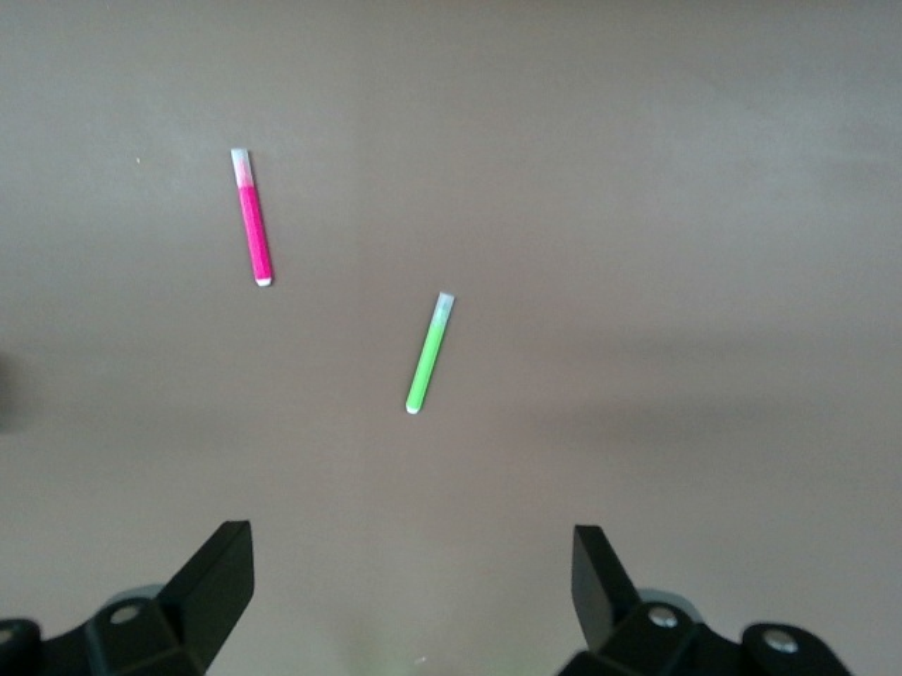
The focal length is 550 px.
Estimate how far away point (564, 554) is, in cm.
63.4
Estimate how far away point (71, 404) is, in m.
0.583
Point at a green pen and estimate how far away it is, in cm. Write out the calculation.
Location: (443, 306)
Edges: (410, 413), (447, 294)
Span in the image = sqrt((447 - 410)**2 + (413 - 294)**2) = 125 px
Physical span ~ 13.5 cm
Depth = focal length * physical span / span in the image = 550 * 13.5 / 125 = 59.4 cm
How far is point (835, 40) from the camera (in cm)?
52.0
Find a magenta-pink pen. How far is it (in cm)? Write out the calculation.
Location: (255, 231)
Edges: (239, 149), (265, 284)
Span in the image = sqrt((265 - 239)**2 + (284 - 149)**2) = 137 px
Physical span ~ 13.3 cm
Depth = focal length * physical span / span in the image = 550 * 13.3 / 137 = 53.4 cm
